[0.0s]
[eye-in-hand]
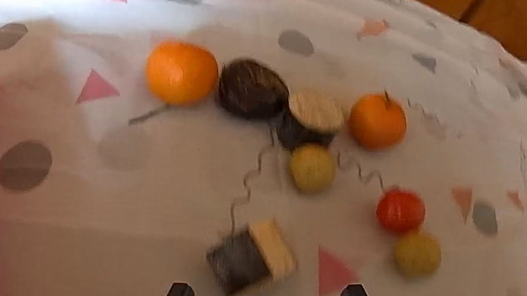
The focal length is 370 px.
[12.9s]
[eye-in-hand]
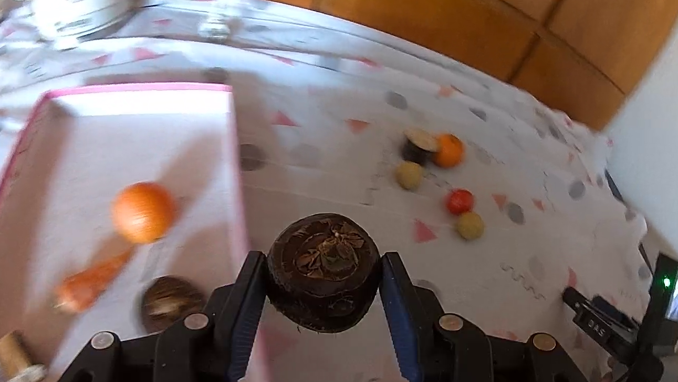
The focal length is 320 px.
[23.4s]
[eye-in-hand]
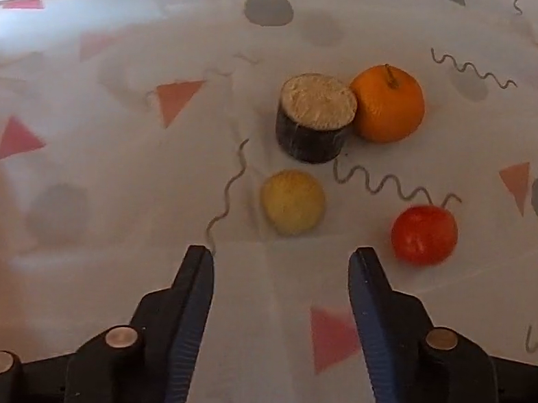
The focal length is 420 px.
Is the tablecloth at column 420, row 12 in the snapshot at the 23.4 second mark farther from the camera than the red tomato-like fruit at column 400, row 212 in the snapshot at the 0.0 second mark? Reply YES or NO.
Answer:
YES
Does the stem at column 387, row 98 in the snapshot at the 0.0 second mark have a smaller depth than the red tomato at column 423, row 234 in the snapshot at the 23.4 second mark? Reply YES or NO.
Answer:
NO
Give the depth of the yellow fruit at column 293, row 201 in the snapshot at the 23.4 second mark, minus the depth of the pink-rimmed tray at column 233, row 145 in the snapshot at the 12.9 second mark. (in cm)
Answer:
-6.8
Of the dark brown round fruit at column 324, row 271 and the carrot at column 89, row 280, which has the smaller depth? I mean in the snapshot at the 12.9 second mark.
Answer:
dark brown round fruit
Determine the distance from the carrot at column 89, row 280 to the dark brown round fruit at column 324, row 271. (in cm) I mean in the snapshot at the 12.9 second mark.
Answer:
14.7
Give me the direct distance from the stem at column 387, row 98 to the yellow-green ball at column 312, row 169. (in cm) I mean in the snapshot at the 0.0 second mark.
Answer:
8.3
